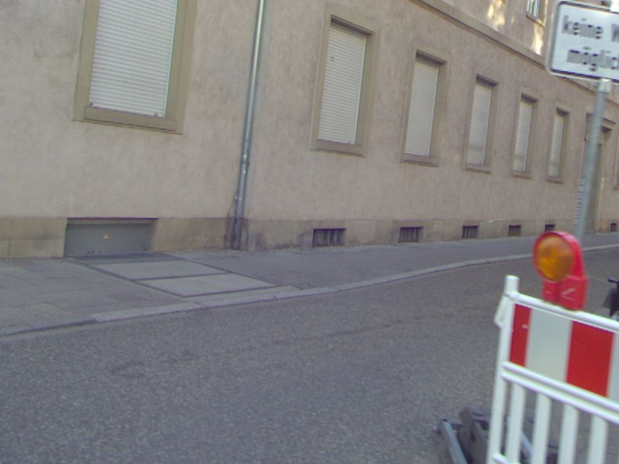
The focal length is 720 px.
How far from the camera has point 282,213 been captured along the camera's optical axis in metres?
11.8

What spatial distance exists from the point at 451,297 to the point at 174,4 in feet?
17.8

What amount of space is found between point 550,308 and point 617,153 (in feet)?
65.8

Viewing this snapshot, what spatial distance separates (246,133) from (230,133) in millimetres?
243

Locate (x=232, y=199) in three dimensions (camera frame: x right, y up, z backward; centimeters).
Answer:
(-115, 48, -1122)

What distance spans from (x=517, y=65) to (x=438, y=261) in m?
7.67

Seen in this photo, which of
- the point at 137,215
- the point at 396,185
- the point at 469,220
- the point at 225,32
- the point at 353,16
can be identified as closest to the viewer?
the point at 137,215

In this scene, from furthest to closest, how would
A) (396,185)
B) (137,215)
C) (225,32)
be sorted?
1. (396,185)
2. (225,32)
3. (137,215)

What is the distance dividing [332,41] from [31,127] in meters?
5.61

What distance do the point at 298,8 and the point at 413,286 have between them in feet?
15.1

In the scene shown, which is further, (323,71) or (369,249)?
(369,249)

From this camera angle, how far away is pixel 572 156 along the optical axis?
898 inches

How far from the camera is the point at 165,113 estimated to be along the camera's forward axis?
1022 centimetres

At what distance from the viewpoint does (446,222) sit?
16280mm

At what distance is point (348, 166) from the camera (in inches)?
512

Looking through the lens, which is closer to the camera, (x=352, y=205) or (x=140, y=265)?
(x=140, y=265)

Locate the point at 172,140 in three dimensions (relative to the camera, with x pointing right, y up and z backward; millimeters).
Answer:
(-1866, 1221, -10153)

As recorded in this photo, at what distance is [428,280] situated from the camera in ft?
36.0

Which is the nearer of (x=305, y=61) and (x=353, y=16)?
(x=305, y=61)

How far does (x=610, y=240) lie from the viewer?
2401cm

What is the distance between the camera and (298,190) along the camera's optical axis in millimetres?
11983

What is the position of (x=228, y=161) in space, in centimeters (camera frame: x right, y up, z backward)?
(-121, 104, -1103)

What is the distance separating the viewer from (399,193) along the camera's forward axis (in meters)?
14.5
